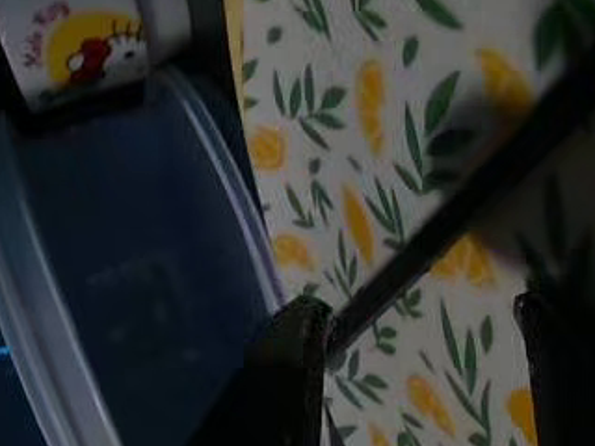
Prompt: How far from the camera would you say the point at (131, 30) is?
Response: 35.7 cm

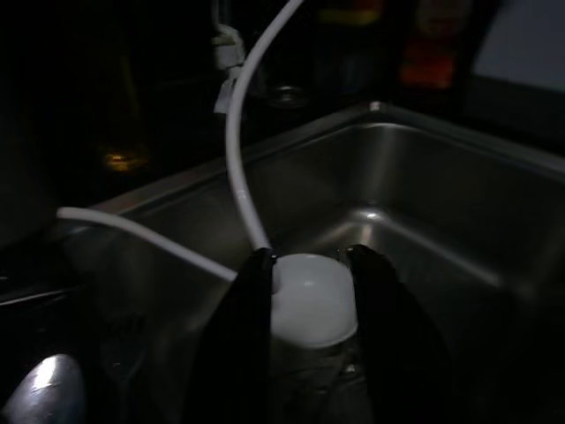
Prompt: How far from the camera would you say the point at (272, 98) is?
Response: 52.9 cm

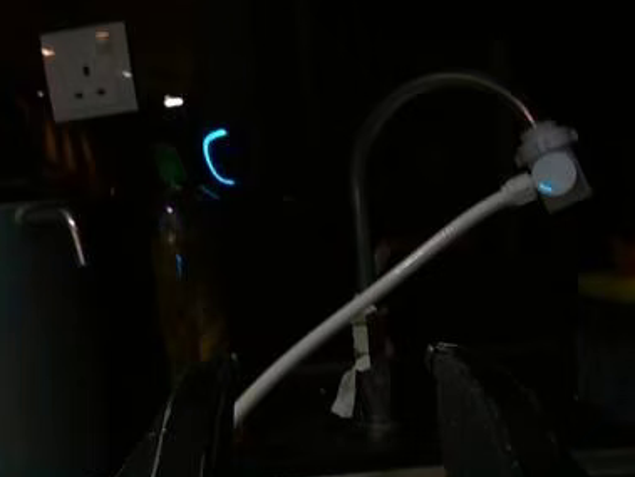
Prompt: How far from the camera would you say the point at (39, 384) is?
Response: 52.8 cm

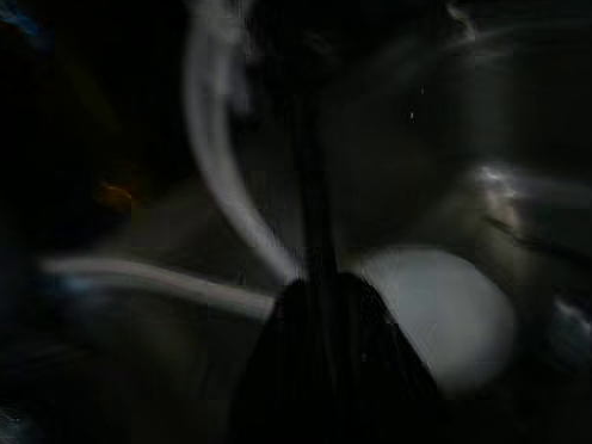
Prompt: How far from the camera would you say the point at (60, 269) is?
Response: 36.5 cm

